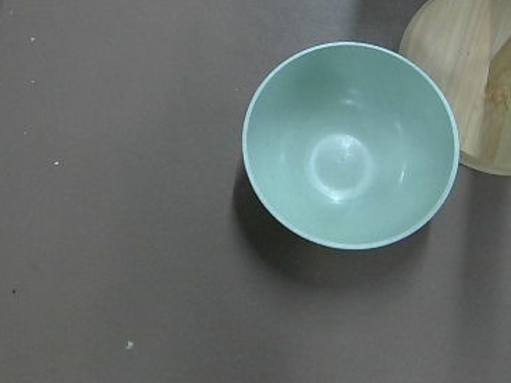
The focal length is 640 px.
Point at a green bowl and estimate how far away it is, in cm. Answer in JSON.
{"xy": [352, 148], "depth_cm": 45.1}
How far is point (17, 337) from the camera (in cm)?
43.5
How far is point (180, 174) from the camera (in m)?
0.463
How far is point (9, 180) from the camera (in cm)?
46.9
